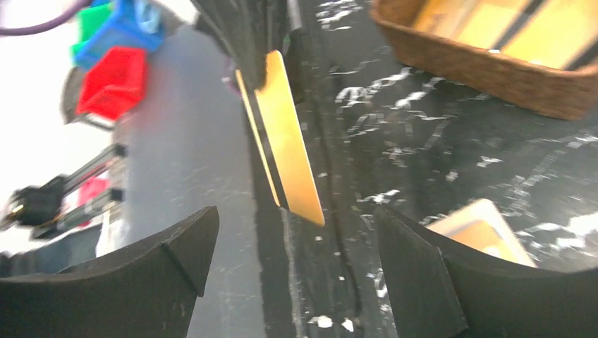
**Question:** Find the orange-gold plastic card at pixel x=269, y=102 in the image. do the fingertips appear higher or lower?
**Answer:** Lower.

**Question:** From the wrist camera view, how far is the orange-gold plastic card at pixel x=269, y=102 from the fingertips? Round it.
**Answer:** Approximately 0.05 m.

